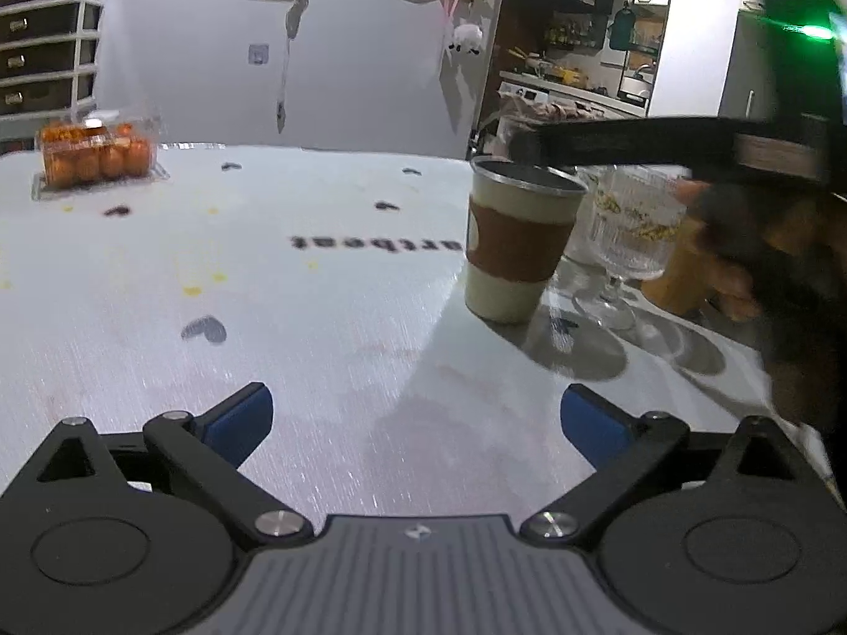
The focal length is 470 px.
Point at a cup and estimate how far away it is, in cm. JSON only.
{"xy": [523, 209], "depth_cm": 28.6}
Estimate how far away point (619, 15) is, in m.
2.63
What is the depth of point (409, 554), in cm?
5.5
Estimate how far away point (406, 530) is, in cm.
6.0
